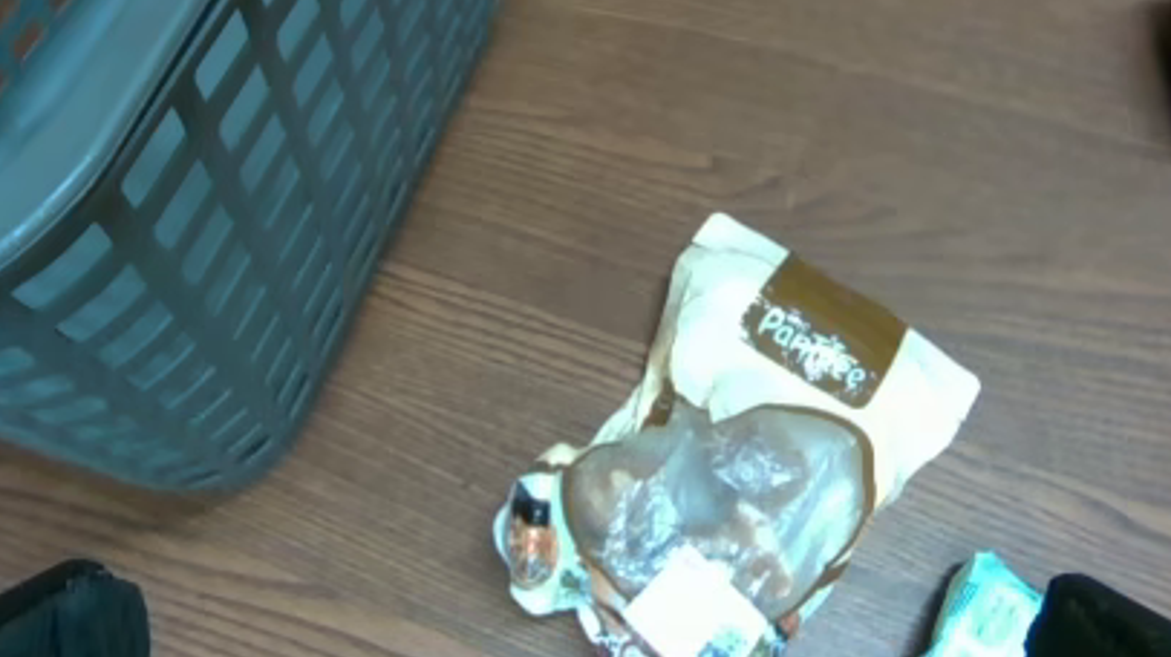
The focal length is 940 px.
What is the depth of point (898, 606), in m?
0.410
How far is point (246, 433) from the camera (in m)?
0.364
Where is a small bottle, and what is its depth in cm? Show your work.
Location: (532, 528)
Edges: (532, 497), (532, 586)
Size in pixels = 586 - 497 = 89 px
Actual size ≈ 3.6 cm
Distance from the camera = focal length × actual size / size in pixels = 940 × 3.6 / 89 = 38.0 cm
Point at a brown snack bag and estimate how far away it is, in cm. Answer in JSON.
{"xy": [679, 528], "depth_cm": 39.0}
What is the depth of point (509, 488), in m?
0.437
